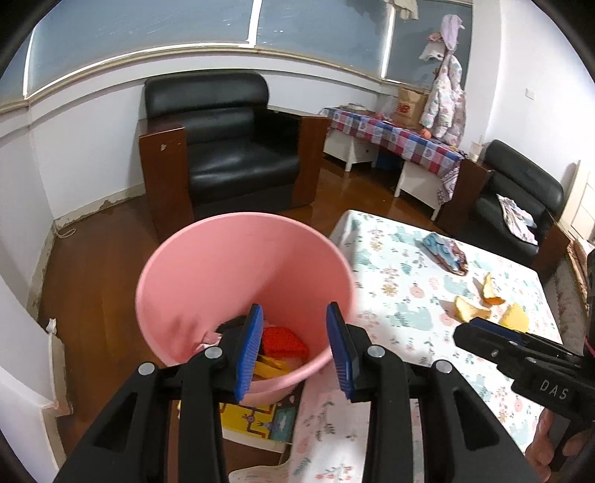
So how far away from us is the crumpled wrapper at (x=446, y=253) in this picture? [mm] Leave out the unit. 312
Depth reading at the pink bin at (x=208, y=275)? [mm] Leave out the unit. 312
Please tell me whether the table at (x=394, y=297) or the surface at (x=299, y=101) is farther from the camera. surface at (x=299, y=101)
